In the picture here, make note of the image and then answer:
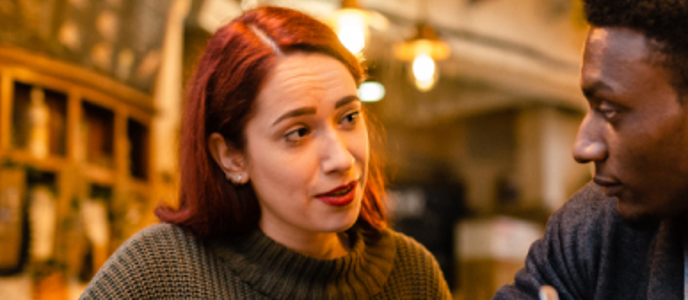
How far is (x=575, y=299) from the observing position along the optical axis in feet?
4.17

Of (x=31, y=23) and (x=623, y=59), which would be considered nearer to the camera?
(x=623, y=59)

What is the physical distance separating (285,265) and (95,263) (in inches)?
107

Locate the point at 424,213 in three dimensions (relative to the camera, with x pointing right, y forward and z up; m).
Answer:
(0.68, 8.71, -0.54)

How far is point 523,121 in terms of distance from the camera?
9.18m

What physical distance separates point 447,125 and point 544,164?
4.10 ft

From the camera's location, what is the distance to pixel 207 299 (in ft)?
4.96

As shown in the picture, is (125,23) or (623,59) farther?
(125,23)

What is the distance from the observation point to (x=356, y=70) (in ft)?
5.50

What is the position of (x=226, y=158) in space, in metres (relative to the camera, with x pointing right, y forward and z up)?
(-0.18, 1.61, -0.01)

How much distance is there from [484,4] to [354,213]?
239 inches

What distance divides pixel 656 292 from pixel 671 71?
0.87 feet

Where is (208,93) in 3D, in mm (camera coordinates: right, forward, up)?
(-207, 1610, 87)

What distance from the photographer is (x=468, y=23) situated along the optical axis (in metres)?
7.26

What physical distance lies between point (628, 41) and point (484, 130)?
8783 mm

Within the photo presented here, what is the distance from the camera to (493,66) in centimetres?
758

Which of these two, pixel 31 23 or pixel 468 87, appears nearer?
pixel 31 23

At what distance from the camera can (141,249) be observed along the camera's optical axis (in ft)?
4.97

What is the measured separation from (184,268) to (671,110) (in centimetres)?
78

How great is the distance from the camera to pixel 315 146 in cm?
147

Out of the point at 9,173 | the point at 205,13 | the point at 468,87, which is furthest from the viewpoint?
the point at 468,87

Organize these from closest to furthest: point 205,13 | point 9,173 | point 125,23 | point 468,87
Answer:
1. point 9,173
2. point 125,23
3. point 205,13
4. point 468,87

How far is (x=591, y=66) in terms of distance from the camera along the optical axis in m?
1.06
